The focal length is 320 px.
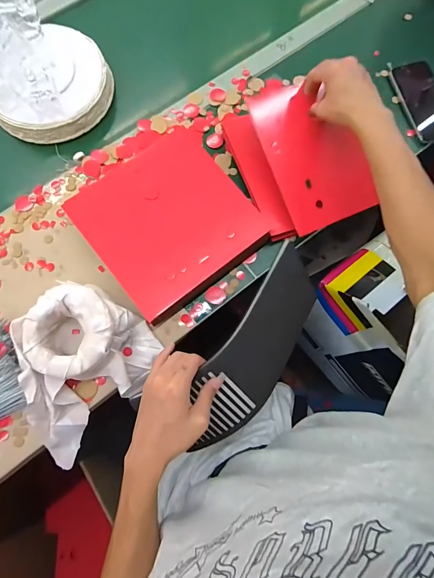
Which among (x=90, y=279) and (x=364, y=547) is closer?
(x=364, y=547)

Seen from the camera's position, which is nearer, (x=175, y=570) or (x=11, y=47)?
(x=175, y=570)

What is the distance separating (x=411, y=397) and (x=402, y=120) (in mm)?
544

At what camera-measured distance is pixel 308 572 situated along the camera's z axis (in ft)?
0.573

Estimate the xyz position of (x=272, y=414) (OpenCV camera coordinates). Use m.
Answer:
(0.095, 0.214, 0.543)

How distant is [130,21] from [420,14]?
60.8 centimetres

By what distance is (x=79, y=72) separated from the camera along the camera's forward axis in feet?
1.781

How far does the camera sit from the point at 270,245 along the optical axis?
0.522m

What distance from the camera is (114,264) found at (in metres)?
0.453

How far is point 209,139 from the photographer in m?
0.562

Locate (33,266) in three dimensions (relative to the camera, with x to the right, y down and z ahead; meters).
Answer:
(-0.289, -0.035, 0.505)

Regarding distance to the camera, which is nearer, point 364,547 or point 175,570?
point 364,547

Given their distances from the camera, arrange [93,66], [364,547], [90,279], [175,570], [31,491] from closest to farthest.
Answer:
[364,547], [175,570], [90,279], [93,66], [31,491]

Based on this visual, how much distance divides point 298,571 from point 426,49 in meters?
0.852

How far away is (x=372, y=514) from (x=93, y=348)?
340 millimetres

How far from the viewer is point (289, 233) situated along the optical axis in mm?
504

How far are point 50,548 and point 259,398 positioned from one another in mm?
857

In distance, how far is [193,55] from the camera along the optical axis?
80.2cm

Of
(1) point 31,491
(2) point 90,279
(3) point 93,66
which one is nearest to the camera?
(2) point 90,279

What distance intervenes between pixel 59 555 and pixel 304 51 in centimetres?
133.8

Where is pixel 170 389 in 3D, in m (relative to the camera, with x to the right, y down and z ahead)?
(-0.050, 0.108, 0.343)

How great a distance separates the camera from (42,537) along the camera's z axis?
2.809 ft

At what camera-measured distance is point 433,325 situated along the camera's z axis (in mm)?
295
